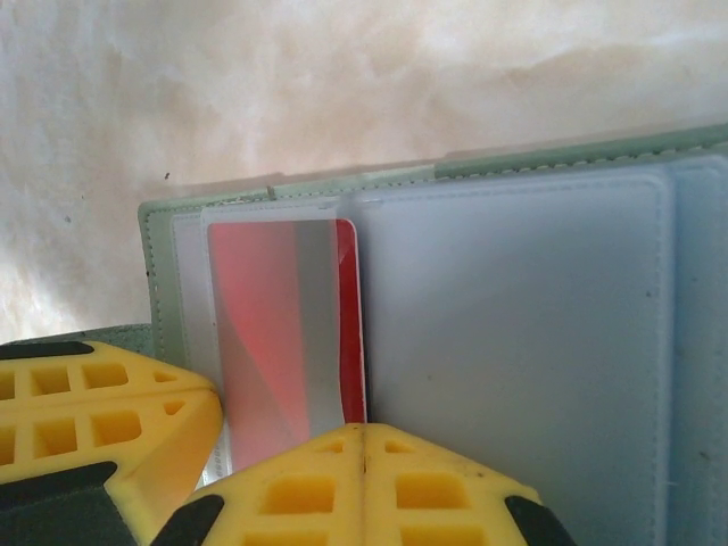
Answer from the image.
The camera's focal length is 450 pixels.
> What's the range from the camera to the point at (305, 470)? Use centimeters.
7.1 centimetres.
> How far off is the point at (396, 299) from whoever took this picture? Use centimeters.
9.2 centimetres.
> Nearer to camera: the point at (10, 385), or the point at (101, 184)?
The point at (10, 385).
